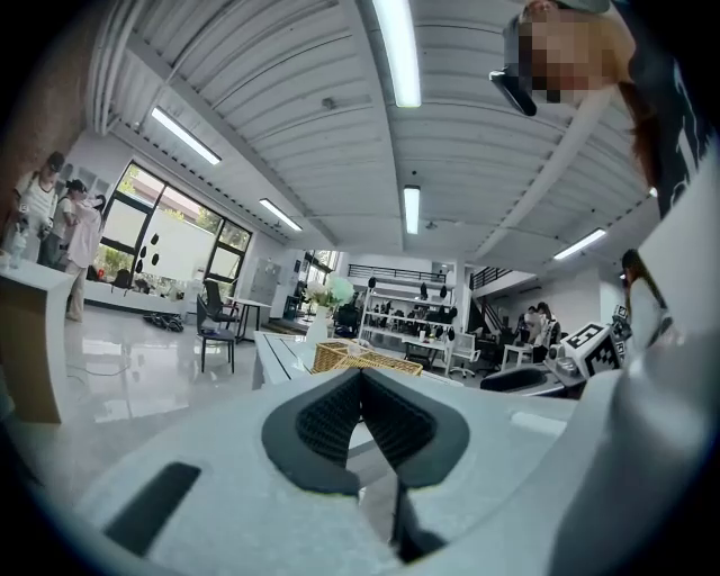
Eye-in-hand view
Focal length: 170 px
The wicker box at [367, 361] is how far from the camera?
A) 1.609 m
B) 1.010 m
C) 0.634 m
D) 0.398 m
D
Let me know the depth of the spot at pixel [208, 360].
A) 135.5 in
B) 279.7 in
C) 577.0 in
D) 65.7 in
D
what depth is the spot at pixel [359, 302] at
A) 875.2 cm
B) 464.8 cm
B
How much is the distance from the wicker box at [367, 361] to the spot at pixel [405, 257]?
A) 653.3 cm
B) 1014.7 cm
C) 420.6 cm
C
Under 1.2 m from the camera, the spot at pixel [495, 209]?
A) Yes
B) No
B
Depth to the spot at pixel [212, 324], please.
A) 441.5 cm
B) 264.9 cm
B
